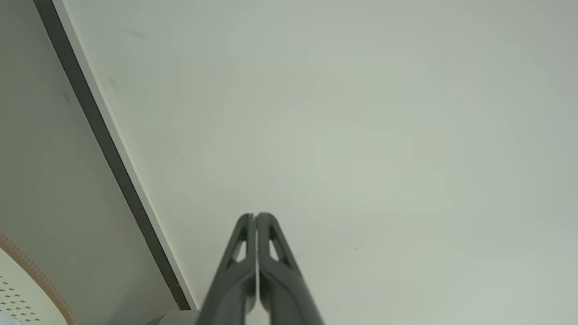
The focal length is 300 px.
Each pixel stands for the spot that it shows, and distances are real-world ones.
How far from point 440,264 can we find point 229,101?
71.7 cm

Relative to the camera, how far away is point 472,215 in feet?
2.567

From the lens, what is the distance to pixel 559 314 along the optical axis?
3.011 ft

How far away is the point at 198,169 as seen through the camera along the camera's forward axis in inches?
28.75

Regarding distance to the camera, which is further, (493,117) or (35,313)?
(493,117)

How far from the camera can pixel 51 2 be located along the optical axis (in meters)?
0.560

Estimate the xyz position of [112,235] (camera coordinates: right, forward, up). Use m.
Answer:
(-0.445, 0.691, -0.182)

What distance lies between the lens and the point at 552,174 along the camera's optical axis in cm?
73.3

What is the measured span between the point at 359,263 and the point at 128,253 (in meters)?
0.646

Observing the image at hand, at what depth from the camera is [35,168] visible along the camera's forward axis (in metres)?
0.507

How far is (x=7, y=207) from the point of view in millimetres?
435

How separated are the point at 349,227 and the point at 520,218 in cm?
41.1

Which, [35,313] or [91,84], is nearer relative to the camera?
[35,313]

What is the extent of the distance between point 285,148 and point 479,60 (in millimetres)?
411

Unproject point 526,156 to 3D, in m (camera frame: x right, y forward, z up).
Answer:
(0.522, 0.717, 0.010)

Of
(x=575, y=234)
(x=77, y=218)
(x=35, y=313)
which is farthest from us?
(x=575, y=234)

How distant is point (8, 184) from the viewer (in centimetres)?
44.9

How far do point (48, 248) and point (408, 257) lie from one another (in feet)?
2.854

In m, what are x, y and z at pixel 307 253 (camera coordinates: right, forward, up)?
(0.055, 0.840, -0.259)

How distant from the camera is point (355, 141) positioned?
70.4cm

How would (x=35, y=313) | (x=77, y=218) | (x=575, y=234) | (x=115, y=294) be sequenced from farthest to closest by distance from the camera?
(x=575, y=234) → (x=115, y=294) → (x=77, y=218) → (x=35, y=313)

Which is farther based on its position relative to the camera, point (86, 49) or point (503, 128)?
point (503, 128)

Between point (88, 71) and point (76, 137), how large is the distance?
0.147m
